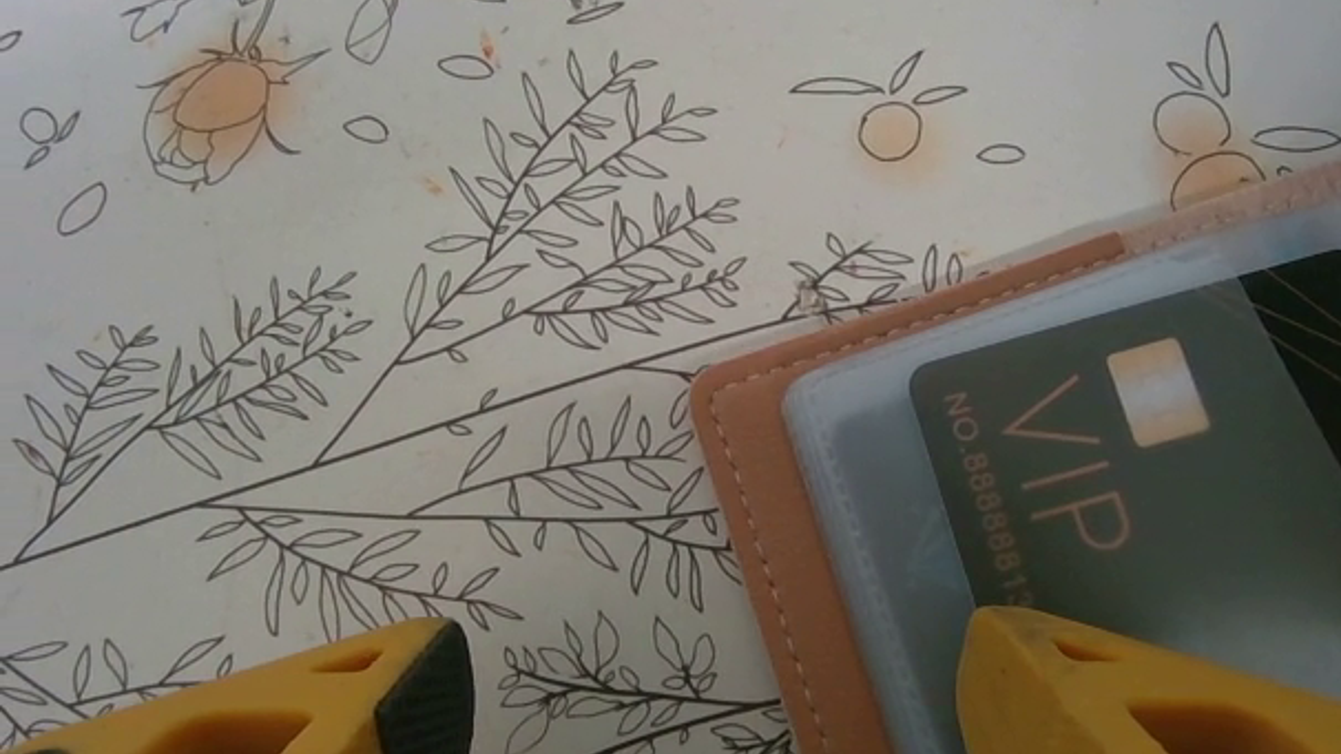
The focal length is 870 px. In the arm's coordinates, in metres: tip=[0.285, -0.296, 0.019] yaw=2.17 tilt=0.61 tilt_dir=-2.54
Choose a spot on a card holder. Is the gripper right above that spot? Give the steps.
Card holder: pixel (819, 660)
Going straight down, the gripper lands at: (717, 637)
Error right in the picture ≈ 0.012 m
Error up in the picture ≈ -0.002 m
Picture right, in the arm's axes = (cos(yaw), sin(yaw)) = (cos(2.17), sin(2.17)) = (-0.564, 0.826)
Picture up, in the arm's axes = (-sin(yaw), cos(yaw)) = (-0.826, -0.564)
Move = error right × picture right + error up × picture up = 0.012 × (-0.564, 0.826) + (-0.002) × (-0.826, -0.564) = (-0.005, 0.011) m
New position = tip + move = (0.285, -0.296) + (-0.005, 0.011) = (0.280, -0.285) m
Length of the move = √((-0.005)² + 0.011²) = 0.012 m
Lined up (within 0.02 m)? 0.012 < 0.02, so yes
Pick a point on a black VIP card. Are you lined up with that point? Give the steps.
Black VIP card: pixel (1207, 443)
Going straight down, the gripper lands at: (717, 637)
Error right in the picture ≈ 0.057 m
Error up in the picture ≈ 0.023 m
Picture right, in the arm's axes = (cos(yaw), sin(yaw)) = (cos(2.17), sin(2.17)) = (-0.564, 0.826)
Picture up, in the arm's axes = (-sin(yaw), cos(yaw)) = (-0.826, -0.564)
Move = error right × picture right + error up × picture up = 0.057 × (-0.564, 0.826) + 0.023 × (-0.826, -0.564) = (-0.051, 0.034) m
New position = tip + move = (0.285, -0.296) + (-0.051, 0.034) = (0.234, -0.262) m
Length of the move = √((-0.051)² + 0.034²) = 0.061 m
Lined up (within 0.02 m)? 0.061 ≥ 0.02, so no
